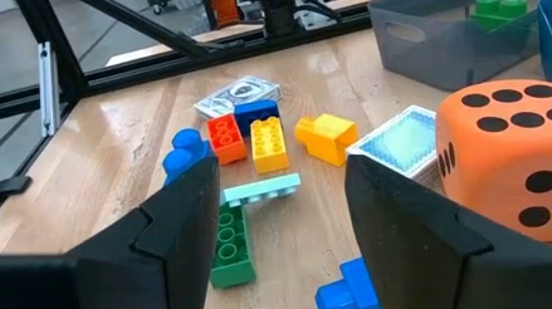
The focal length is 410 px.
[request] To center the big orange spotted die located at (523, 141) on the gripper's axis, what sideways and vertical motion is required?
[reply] right by 5.8 in, down by 1.8 in
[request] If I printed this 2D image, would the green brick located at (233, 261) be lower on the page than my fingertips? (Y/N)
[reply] Y
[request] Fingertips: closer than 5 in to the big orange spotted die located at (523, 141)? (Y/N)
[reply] N
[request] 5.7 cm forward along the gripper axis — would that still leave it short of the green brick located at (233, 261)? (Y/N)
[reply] Y
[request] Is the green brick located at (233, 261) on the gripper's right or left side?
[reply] left
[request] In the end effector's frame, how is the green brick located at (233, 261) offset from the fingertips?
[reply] left by 0.7 in, down by 5.7 in, forward by 5.0 in
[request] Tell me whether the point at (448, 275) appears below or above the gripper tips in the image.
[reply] below
